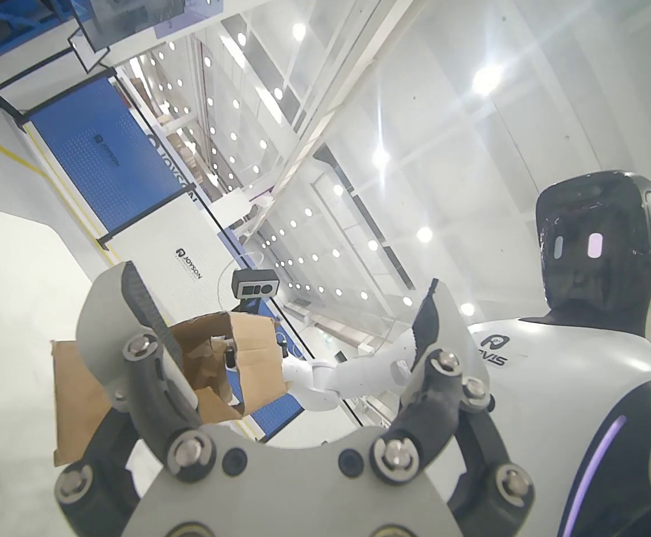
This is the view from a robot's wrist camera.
Q: Estimate how far from the lens the point at (x=300, y=226) is. In metres, please. No need to be exact.
A: 7.5
Q: Estimate how far from the lens the point at (x=53, y=180) is. In metres, please. No need to be exact.
A: 2.4
Q: Estimate how far from the lens the point at (x=460, y=95) is. In metres, please. No need to be exact.
A: 3.7
Q: Estimate how far from the lens the point at (x=174, y=269) is. In metres, please. No need to be exact.
A: 2.9
Q: Estimate how far from the lens the point at (x=537, y=140) is. In metres, please. No need to be exact.
A: 3.5
Q: Estimate how far from the lens the point at (x=79, y=303) is. In metres, please. No need to be exact.
A: 0.5
Q: From the viewpoint of this shot, is the point at (x=333, y=196) under 20 m away?
A: yes
Q: Kindly provide the distance between the point at (x=460, y=95) and the point at (x=174, y=269). In metres, please. No need to be exact.
A: 4.2
